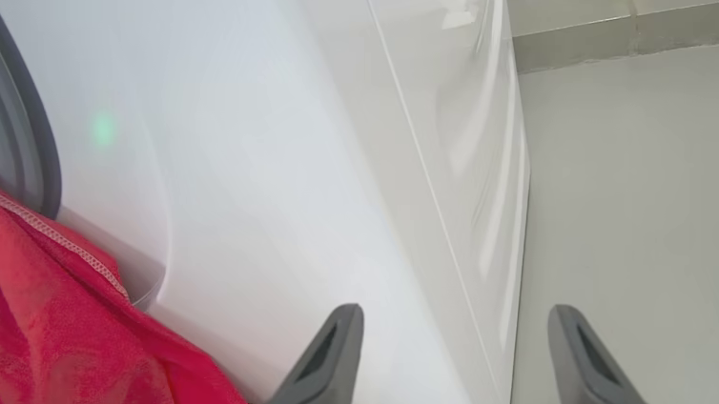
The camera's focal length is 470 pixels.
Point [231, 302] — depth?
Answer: 0.274 m
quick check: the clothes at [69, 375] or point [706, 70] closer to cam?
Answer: The clothes at [69, 375]
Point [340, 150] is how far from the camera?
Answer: 0.178 m
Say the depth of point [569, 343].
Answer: 0.078 m
